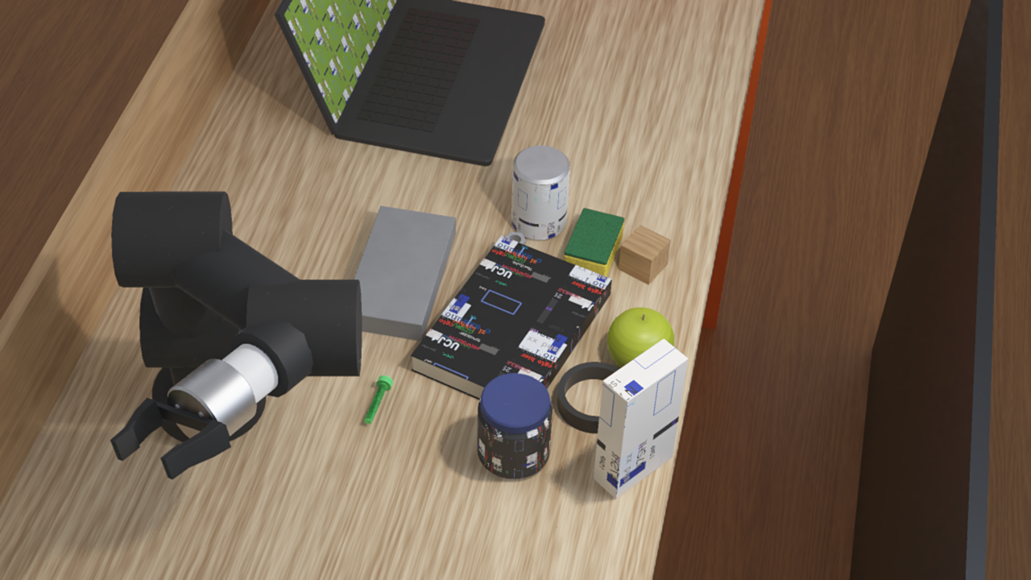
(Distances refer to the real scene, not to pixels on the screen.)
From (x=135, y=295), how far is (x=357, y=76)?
0.485 metres

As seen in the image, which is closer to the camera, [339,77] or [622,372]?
[622,372]

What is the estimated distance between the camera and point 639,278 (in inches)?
83.00

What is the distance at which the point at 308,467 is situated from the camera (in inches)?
74.67

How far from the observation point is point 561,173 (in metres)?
2.085

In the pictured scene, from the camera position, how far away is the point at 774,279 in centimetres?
335.7

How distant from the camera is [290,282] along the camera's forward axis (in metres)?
1.658

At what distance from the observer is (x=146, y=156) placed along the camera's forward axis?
2.103m

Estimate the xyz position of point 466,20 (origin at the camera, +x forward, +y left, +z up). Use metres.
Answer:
(2.450, 0.074, 0.407)

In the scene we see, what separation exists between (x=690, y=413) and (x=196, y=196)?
5.289 feet

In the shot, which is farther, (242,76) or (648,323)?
(242,76)

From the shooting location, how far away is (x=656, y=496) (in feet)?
6.167

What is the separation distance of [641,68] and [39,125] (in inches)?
69.03

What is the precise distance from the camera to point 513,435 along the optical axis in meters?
1.829

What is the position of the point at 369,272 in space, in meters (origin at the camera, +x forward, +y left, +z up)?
(2.066, 0.186, 0.022)

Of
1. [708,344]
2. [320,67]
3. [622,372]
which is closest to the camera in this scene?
[622,372]

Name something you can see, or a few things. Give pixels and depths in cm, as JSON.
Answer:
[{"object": "sponge", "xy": [594, 241], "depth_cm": 210.7}, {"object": "block", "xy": [644, 254], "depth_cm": 207.8}]

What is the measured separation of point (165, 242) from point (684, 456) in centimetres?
158.4
